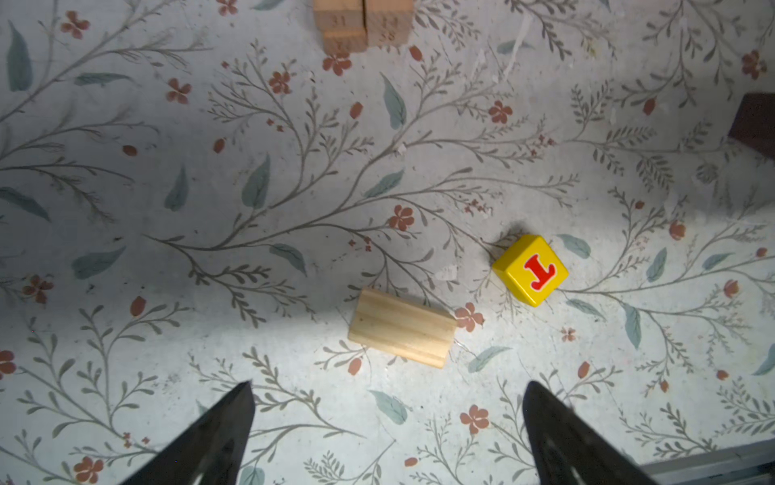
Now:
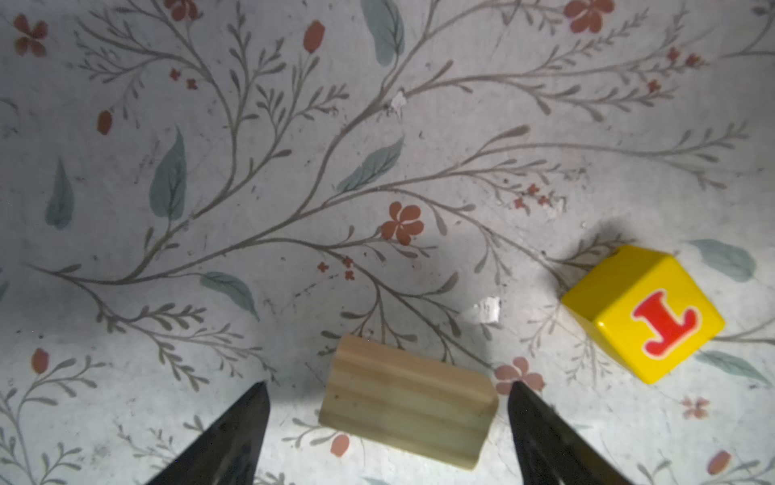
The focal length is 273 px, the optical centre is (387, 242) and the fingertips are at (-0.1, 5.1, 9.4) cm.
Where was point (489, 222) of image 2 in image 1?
[451, 220]
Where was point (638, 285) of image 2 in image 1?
[525, 251]
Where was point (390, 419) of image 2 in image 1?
[393, 334]
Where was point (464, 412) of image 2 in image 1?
[437, 329]
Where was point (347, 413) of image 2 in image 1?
[366, 331]
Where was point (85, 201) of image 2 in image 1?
[196, 193]
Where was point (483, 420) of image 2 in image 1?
[448, 334]
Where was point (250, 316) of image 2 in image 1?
[301, 274]
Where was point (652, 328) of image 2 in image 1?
[534, 274]
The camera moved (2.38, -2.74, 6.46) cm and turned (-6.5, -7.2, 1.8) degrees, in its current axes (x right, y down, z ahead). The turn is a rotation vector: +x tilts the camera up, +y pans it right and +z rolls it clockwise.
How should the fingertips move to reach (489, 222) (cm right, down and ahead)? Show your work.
In image 1: (451, 220)
Lens distortion: small
Without the rotation = (451, 220) rotated by (6.5, 7.2, -1.8) degrees = (489, 184)
Parallax in y = 184 - 222 = -38 px
Pixels from centre = 184 - 242 = -58 px
Depth = (focal length * move down - pixels from centre * move ahead) / parallax = (273 * (-2.74) - (-58) * 6.46) / (-38) = (-748.02 - (-374.68)) / (-38) = -373.34 / (-38) = 9.8 cm
Right of the camera = (x - centre x) * depth / focal length = (489 - 387) * 9.8 / 273 = 3.7 cm
Down from the camera = (y - centre y) * depth / focal length = (222 - 242) * 9.8 / 273 = -0.7 cm
Offset = (right, down, depth) - fingertips = (3.7, -0.7, 9.8) - (-0.1, 5.1, 9.4) = (3.8, -5.8, 0.4) cm
Between the fingers? no
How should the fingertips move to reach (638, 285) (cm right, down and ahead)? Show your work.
In image 1: (525, 251)
Lens distortion: small
Without the rotation = (525, 251) rotated by (6.5, 7.2, -1.8) degrees = (572, 214)
Parallax in y = 214 - 285 = -71 px
Pixels from centre = 214 - 242 = -28 px
Depth = (focal length * move down - pixels from centre * move ahead) / parallax = (273 * (-2.74) - (-28) * 6.46) / (-71) = (-748.02 - (-180.88)) / (-71) = -567.14 / (-71) = 8.0 cm
Right of the camera = (x - centre x) * depth / focal length = (638 - 387) * 8.0 / 273 = 7.4 cm
Down from the camera = (y - centre y) * depth / focal length = (285 - 242) * 8.0 / 273 = 1.3 cm
Offset = (right, down, depth) - fingertips = (7.4, 1.3, 8.0) - (-0.1, 5.1, 9.4) = (7.5, -3.8, -1.4) cm
Between the fingers? no
